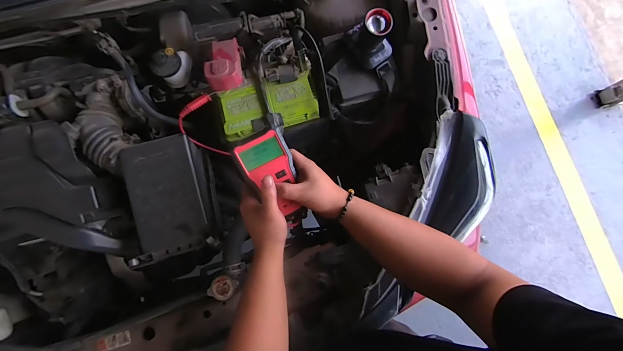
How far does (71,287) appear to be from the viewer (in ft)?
2.047

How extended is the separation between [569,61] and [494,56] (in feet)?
1.240

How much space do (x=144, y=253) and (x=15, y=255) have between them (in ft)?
1.009

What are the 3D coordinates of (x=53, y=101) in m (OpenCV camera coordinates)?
(-0.489, -0.141, 0.536)

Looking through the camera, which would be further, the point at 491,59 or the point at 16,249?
the point at 491,59

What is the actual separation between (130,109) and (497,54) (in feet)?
6.182

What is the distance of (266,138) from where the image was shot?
43.0 cm

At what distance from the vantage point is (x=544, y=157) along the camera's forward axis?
1.487 meters

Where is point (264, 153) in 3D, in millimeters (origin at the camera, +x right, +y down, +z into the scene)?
(-73, -34, 436)

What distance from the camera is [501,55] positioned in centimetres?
162.9

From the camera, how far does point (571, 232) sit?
1414 mm

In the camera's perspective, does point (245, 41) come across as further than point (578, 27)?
No

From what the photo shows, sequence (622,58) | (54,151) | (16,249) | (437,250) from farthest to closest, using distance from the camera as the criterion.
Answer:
(622,58) > (16,249) > (54,151) > (437,250)

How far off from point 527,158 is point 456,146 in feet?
4.349

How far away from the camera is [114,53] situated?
1.636 ft

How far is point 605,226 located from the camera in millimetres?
1418

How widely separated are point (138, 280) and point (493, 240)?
1.527 m

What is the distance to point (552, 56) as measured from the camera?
5.209 feet

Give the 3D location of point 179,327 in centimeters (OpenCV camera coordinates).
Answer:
(-25.2, 29.0, 53.9)

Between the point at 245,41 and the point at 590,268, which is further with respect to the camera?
the point at 590,268

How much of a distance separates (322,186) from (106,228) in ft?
1.389

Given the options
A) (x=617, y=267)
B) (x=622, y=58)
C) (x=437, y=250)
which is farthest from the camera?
(x=622, y=58)

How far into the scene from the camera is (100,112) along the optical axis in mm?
521
